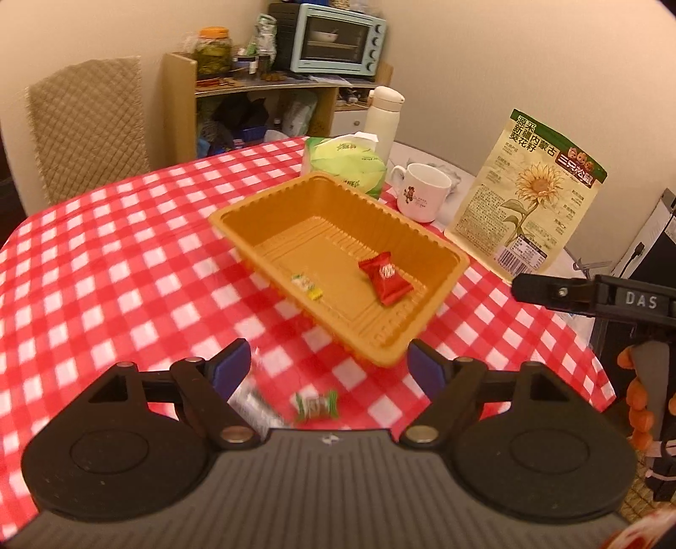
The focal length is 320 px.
Q1. I want to know how far the spot at column 170, row 157 is from the spot at column 172, row 243. Measure in cm. Format: JSON
A1. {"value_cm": 98.4}

Q2. Estimate the distance from the camera to the spot at column 170, row 157. Measure in cm. Format: JSON
A2. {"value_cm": 116.6}

Q3. Please estimate how far the spot at column 379, row 259 lies from the spot at column 295, row 57. Measure in cm. Format: JSON
A3. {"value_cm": 101.7}

Q4. Any idea how far the spot at column 224, row 9 is from the spot at column 421, row 183? Measure in cm. Format: JSON
A4. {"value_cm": 117.6}

Q5. Work out which of the spot at column 379, row 259 and the spot at column 224, row 9 is closer to the camera. Format: JSON
A5. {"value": "spot at column 379, row 259"}

Q6. what depth is the spot at column 421, row 183 at
Measure in cm. Format: JSON
A6. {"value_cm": 49.4}

Q7. For the spot at column 295, row 57 and the spot at column 172, row 243, whose distance to the camera is larger? Format: JSON
A7. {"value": "spot at column 295, row 57"}

Q8. Estimate the camera's range to the spot at column 313, row 368. Measure in cm. Format: JSON
A8. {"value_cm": 31.9}

